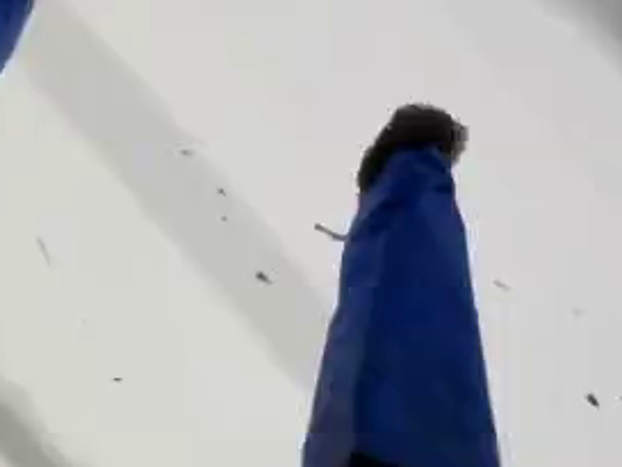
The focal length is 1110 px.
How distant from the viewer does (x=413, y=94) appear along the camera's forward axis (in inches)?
9.25

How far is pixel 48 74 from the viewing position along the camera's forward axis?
0.959 ft

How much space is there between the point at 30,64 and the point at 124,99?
0.030 metres

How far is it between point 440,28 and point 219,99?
6.5 cm

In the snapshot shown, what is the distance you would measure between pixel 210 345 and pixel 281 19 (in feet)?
0.363

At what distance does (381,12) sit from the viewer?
22.8 centimetres

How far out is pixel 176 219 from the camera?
0.974 feet

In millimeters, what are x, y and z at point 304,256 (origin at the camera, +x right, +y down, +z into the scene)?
(-2, 6, 279)

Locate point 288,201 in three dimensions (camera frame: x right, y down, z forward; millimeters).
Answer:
(-6, -8, 272)

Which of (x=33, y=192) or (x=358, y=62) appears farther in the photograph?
(x=33, y=192)

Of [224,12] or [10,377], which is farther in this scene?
[10,377]

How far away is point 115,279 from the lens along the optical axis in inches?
12.77

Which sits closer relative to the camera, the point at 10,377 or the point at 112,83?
the point at 112,83

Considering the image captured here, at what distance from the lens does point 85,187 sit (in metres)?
0.310

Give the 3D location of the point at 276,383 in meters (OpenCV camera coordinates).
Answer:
(-0.009, 0.042, 0.312)

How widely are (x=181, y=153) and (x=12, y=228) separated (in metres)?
0.081

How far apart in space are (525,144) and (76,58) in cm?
12.0

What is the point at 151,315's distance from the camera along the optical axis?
1.065 feet

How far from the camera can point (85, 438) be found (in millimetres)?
379

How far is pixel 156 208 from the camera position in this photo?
0.981 feet

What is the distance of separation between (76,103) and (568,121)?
0.442 feet
